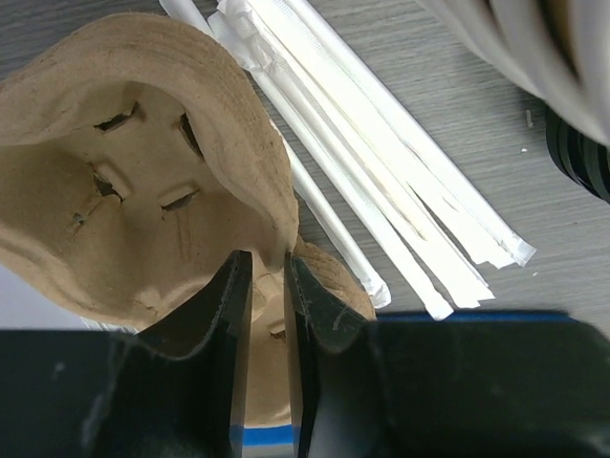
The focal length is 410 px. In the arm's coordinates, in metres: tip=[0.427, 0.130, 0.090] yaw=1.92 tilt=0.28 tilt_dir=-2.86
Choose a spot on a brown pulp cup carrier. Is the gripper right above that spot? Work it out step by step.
Brown pulp cup carrier: at (110, 172)
Going straight down, the gripper lands at: (266, 248)
Error right in the picture ≈ -0.065 m
Error up in the picture ≈ 0.015 m
Picture right, in the arm's axes = (cos(yaw), sin(yaw)) = (cos(1.92), sin(1.92)) = (-0.342, 0.940)
Picture up, in the arm's axes = (-sin(yaw), cos(yaw)) = (-0.940, -0.342)
Move = error right × picture right + error up × picture up = -0.065 × (-0.342, 0.940) + 0.015 × (-0.940, -0.342) = (0.008, -0.066) m
Target = tip + move = (0.427, 0.130) + (0.008, -0.066) = (0.435, 0.064) m
Length of the move = √(0.008² + (-0.066)²) = 0.066 m
Lined up (within 0.02 m)? 0.066 ≥ 0.02, so no
